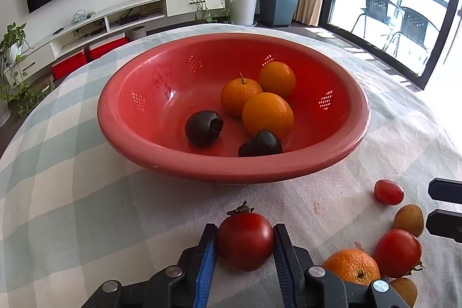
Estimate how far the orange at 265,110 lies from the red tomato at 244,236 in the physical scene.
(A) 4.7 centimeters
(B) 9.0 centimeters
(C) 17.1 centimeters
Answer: B
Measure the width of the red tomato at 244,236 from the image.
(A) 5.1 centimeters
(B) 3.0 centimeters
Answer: B
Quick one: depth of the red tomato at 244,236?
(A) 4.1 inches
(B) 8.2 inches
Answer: A
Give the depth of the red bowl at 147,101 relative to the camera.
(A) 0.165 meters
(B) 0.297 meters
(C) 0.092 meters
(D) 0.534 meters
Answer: A
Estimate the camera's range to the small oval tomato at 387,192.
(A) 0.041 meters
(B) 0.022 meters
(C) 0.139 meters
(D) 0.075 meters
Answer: C
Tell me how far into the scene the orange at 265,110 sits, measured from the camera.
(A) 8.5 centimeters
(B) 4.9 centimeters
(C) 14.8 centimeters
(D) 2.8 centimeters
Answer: C
